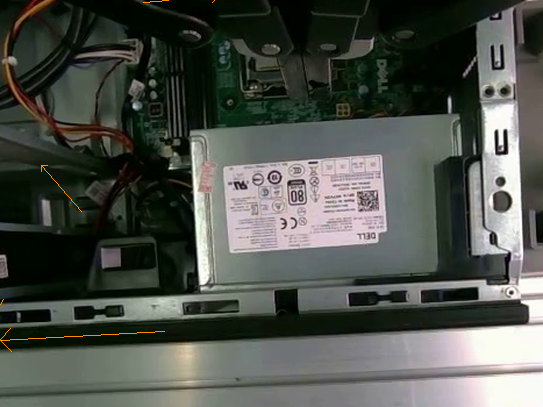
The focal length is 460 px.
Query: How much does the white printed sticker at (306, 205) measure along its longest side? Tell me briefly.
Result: Around 7.8cm, longest side.
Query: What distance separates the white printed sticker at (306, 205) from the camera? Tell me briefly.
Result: 22.2cm, roughly.
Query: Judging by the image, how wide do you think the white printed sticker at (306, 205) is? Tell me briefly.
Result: It measures about 4.3cm.
